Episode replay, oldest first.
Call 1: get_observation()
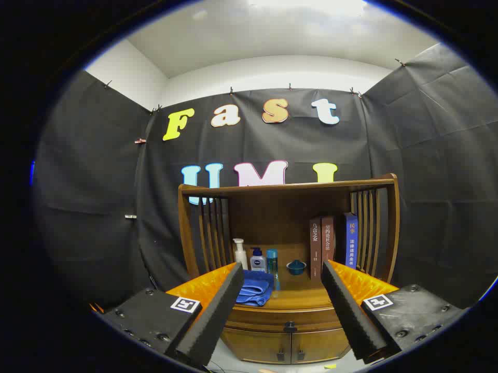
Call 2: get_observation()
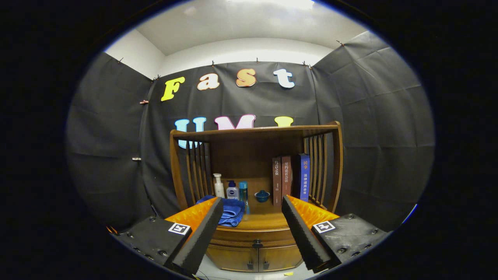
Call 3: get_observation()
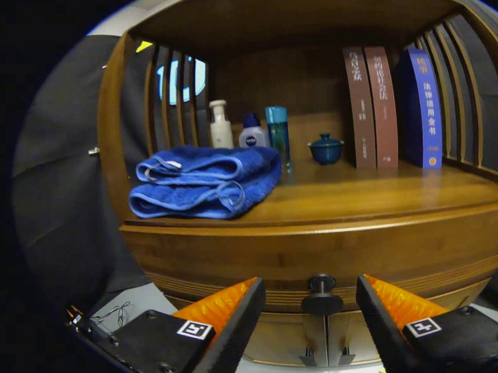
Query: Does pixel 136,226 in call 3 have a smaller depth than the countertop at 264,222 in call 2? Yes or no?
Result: yes
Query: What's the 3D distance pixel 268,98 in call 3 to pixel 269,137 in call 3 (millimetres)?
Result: 170 mm
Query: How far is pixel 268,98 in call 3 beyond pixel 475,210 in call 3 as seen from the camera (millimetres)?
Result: 371 mm
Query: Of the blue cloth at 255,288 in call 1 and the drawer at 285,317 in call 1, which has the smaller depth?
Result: the drawer
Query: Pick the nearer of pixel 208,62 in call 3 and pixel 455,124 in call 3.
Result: pixel 455,124 in call 3
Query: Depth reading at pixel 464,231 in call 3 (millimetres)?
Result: 103 mm
